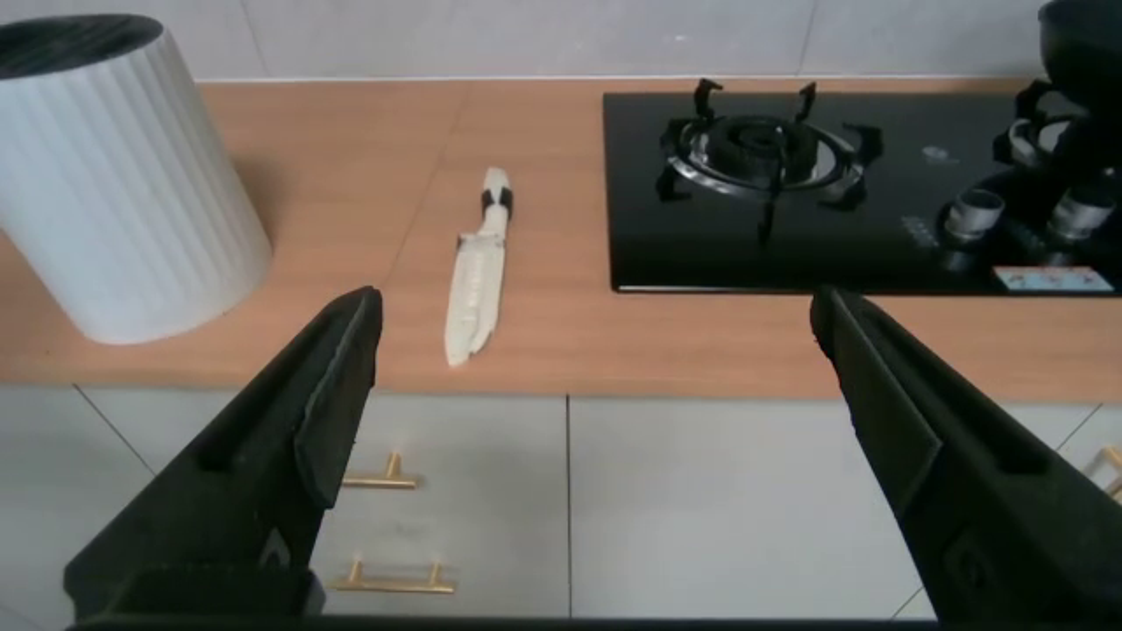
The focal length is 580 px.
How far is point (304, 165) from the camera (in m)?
0.619
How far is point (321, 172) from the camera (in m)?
0.607
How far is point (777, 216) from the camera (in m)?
0.547
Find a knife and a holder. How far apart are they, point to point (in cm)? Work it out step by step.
Knife: at (477, 270), depth ≈ 47.9 cm
Holder: at (118, 177), depth ≈ 37.6 cm
Difference in the image plane ≈ 23.0 cm
Depth difference = 47.9 − 37.6 = 10.3 cm
Distance = √(difference in the image plane² + depth difference²) = √(23.0² + 10.3²) = 25.2 cm
